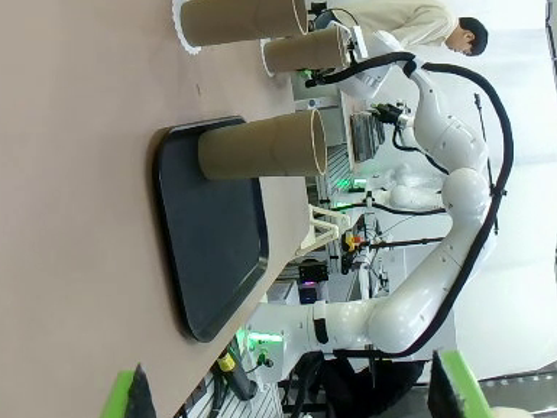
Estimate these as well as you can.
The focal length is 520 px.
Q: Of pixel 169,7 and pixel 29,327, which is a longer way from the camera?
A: The farther one is pixel 169,7.
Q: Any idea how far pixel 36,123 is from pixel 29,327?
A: 15.9 centimetres or so.
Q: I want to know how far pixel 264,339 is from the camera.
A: The depth is 114.0 centimetres.
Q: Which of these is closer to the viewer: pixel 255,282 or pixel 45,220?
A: Pixel 45,220 is nearer the lens.
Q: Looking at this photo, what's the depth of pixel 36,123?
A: Roughly 38.8 centimetres.
